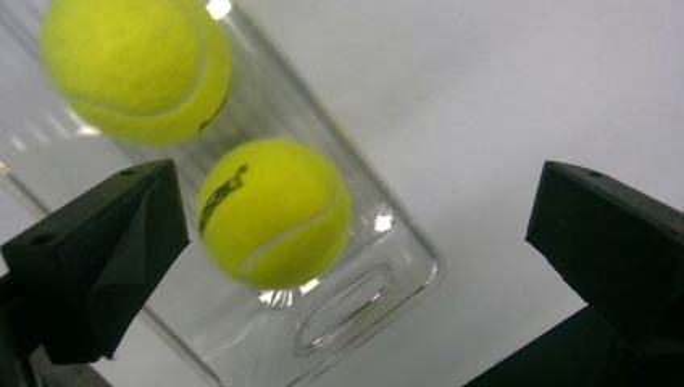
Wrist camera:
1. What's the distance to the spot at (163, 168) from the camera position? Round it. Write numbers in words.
Eight centimetres.
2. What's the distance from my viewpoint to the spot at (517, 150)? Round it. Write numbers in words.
Twenty centimetres.
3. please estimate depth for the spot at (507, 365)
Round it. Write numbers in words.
Twenty-two centimetres.
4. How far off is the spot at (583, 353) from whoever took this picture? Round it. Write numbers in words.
Twenty-two centimetres.
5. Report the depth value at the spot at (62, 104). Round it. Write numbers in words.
Eighteen centimetres.
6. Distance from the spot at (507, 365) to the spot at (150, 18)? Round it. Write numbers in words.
Twenty-six centimetres.
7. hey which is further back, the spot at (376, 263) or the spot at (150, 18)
The spot at (376, 263).
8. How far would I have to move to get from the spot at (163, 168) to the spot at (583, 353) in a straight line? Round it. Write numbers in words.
Twenty-seven centimetres.
